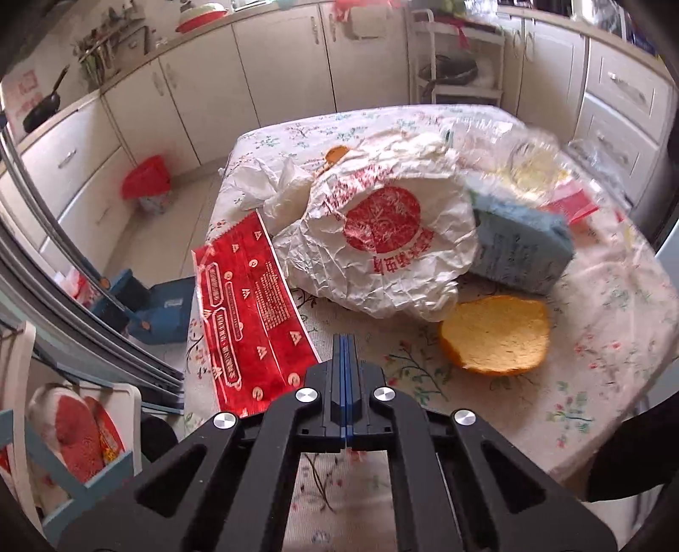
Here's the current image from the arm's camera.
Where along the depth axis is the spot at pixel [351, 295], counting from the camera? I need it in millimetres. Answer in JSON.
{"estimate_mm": 142}

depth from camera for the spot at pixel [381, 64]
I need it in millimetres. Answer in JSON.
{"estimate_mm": 869}

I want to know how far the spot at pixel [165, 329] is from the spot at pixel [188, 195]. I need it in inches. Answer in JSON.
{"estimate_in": 32.1}

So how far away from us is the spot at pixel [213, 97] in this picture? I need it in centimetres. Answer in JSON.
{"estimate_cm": 88.5}

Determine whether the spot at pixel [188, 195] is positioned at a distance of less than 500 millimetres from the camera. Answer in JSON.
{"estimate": false}

